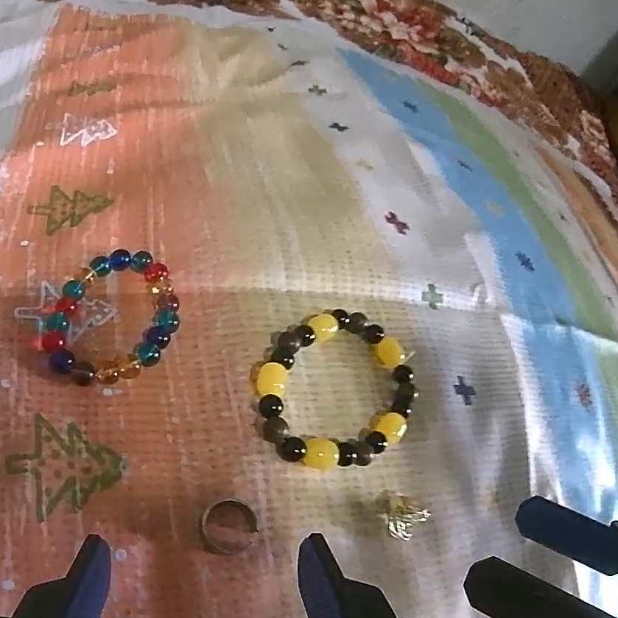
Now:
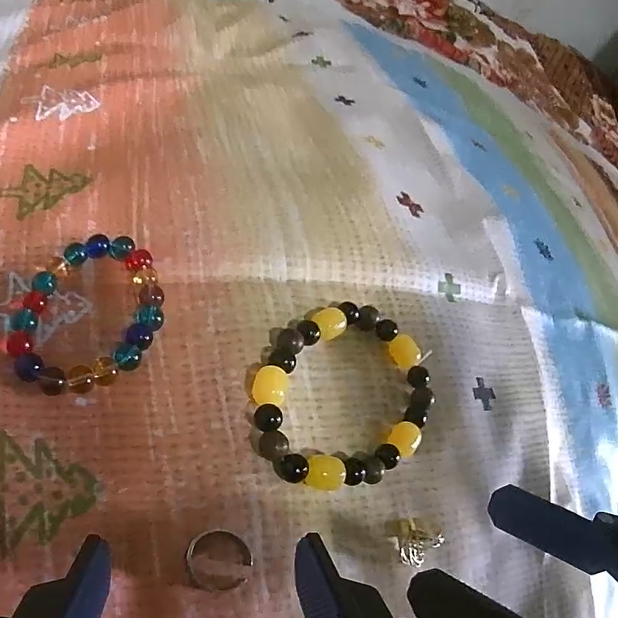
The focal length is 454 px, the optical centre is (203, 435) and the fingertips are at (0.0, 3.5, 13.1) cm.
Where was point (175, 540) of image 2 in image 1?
[191, 510]
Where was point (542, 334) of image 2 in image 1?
[522, 338]
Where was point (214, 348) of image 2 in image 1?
[223, 348]
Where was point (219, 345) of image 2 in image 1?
[227, 345]
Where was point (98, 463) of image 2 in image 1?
[123, 444]
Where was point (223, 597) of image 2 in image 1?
[233, 560]
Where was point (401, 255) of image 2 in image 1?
[388, 268]
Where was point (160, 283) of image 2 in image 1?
[175, 292]
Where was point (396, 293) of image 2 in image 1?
[383, 302]
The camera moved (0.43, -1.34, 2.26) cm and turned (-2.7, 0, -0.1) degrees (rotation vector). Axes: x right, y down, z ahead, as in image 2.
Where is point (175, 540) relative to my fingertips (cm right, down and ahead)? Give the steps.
In image 1: (191, 510)
Lens distortion: small
With the camera's turn undone = (191, 510) rotated by (2.7, 0, 0.1) degrees = (191, 488)
Parallax in y = 488 - 540 = -52 px
Pixels from centre = 488 - 435 = 53 px
Depth = (focal length * move down - pixels from centre * move ahead) / parallax = (454 * (-1.34) - 53 * 2.26) / (-52) = (-608.36 - 119.78) / (-52) = -728.14 / (-52) = 14.0 cm
Right of the camera = (x - centre x) * depth / focal length = (175 - 203) * 14.0 / 454 = -0.9 cm
Down from the camera = (y - centre y) * depth / focal length = (540 - 435) * 14.0 / 454 = 3.2 cm
Offset = (right, down, depth) - fingertips = (-0.9, 3.2, 14.0) - (0.0, 3.5, 13.1) = (-0.9, -0.3, 0.9) cm
Between the fingers? maybe
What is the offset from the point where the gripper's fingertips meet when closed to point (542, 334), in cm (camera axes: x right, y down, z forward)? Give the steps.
In image 1: (522, 338)
Lens distortion: too large to triangulate
Depth ≈ 20.7 cm
Right of the camera ≈ 19.9 cm
Down from the camera ≈ -6.0 cm
Offset = (right, down, depth) - fingertips = (19.9, -6.0, 20.7) - (0.0, 3.5, 13.1) = (19.9, -9.5, 7.6) cm
Between the fingers? no
